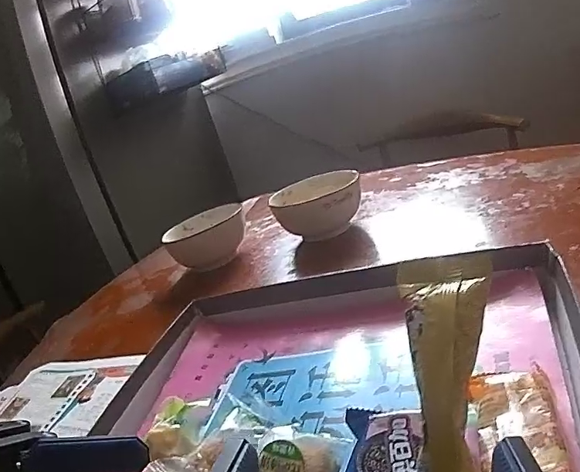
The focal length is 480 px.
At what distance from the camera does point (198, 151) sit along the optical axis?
4.624ft

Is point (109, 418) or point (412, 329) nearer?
point (412, 329)

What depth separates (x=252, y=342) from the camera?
1.220 feet

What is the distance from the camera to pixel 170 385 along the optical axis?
35.0 centimetres

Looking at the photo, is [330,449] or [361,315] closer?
[330,449]

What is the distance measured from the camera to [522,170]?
1.939 ft

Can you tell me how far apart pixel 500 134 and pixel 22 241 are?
1294mm

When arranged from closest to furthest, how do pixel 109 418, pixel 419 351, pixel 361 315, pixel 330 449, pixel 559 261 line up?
pixel 419 351, pixel 330 449, pixel 559 261, pixel 109 418, pixel 361 315

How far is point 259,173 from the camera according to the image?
60.78 inches

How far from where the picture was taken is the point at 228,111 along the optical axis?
1498 mm

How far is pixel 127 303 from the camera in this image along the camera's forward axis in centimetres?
61.6

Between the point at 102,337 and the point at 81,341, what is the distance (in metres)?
0.040

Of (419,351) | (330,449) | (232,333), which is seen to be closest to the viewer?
(419,351)

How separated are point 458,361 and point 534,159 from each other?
57.6 cm

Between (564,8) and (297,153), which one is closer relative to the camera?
(564,8)

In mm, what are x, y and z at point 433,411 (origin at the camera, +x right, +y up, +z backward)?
(49, -61, -151)

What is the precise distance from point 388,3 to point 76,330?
1208mm

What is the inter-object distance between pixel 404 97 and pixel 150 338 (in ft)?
3.535

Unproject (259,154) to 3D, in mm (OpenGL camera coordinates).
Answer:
(-104, 263, -1521)

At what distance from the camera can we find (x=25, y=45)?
2.850ft

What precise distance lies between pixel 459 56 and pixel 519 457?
1317mm

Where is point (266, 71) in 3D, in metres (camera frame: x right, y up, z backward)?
(-0.087, 0.514, -1.422)

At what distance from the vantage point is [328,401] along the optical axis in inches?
10.74
